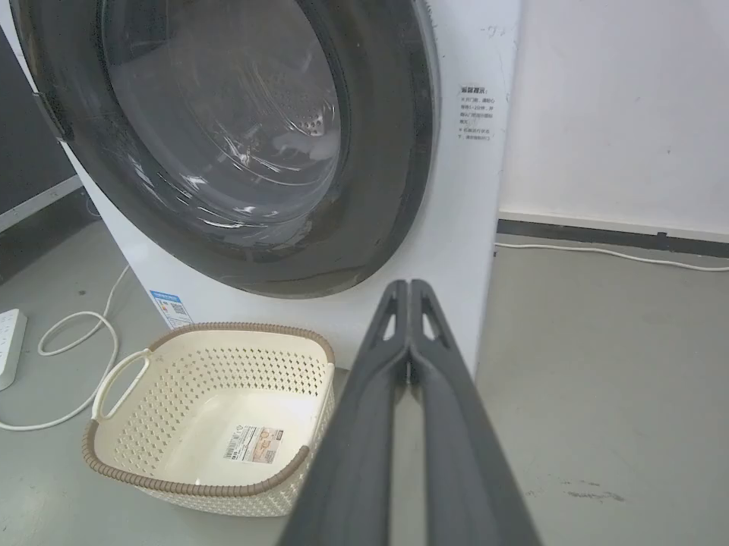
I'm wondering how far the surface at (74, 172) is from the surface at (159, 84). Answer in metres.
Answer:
Roughly 0.907m in a straight line.
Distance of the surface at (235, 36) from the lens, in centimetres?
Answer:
Roughly 40.3cm from the viewpoint.
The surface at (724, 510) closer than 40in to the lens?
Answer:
yes
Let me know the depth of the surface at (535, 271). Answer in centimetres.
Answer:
Close to 84.9cm.
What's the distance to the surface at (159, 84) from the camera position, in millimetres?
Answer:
Looks like 485mm.
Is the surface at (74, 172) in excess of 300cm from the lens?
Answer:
no
